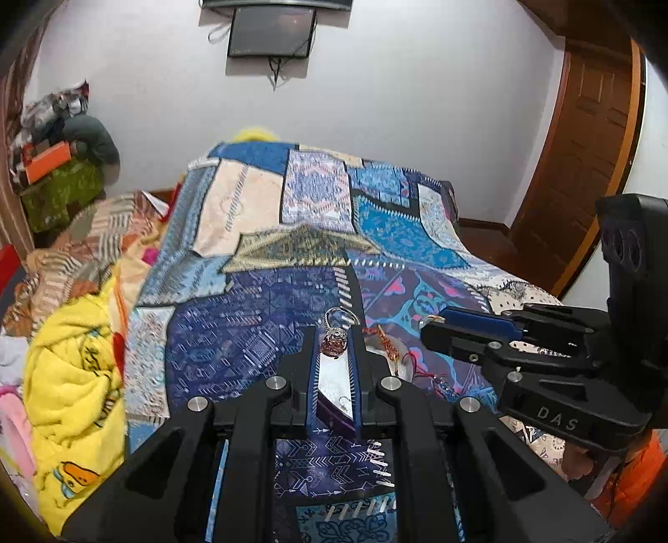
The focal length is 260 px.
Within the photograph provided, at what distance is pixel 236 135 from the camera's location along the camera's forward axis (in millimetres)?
1163

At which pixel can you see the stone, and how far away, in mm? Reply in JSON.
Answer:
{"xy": [334, 345], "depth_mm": 120}

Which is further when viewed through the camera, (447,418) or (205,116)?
(205,116)

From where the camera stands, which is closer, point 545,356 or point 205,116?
point 545,356

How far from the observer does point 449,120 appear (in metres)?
1.294

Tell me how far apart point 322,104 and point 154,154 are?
990 mm

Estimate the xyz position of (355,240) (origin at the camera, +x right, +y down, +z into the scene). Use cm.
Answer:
(3.6, -5.0, 44.5)

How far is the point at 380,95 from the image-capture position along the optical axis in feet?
3.789

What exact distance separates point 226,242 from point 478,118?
5.677 feet

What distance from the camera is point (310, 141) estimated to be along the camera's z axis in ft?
4.213

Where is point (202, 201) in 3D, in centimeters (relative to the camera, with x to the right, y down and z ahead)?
(-26.5, -13.5, 45.1)

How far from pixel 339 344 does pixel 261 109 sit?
1.365m

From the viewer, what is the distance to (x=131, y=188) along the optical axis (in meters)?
1.153

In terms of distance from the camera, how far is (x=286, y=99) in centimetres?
109.5

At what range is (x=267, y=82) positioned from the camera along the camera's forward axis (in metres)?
1.012

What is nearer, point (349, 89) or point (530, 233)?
point (349, 89)

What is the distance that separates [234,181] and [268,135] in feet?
2.855

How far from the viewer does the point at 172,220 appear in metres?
0.433
